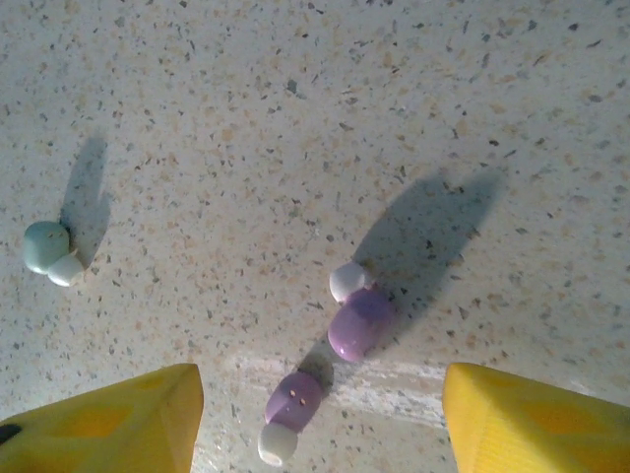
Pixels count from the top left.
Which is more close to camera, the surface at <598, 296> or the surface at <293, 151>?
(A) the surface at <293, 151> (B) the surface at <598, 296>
B

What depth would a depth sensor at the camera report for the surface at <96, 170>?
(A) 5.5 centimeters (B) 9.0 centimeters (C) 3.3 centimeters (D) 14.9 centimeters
D

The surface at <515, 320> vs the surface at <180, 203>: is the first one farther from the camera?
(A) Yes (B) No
B

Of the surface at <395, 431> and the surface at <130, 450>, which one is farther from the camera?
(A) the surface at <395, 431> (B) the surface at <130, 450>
A

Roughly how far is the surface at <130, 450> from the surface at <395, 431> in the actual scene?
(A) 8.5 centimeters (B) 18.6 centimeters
A

